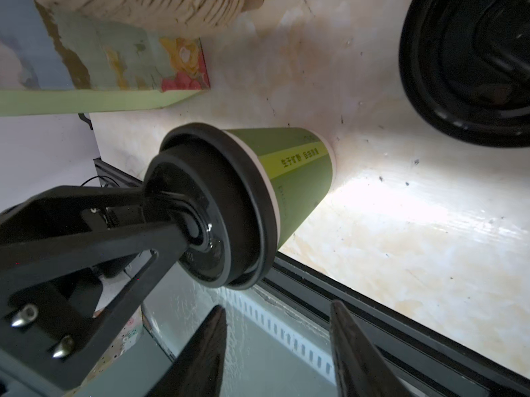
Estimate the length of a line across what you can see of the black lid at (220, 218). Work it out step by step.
Physical size ~ 8.5 cm
Edges: (162, 141), (264, 276)
Size in pixels = sqrt((264 - 162)**2 + (276 - 141)**2) = 169 px
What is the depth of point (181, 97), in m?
0.279
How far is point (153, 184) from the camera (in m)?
0.121
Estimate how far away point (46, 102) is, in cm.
18.8
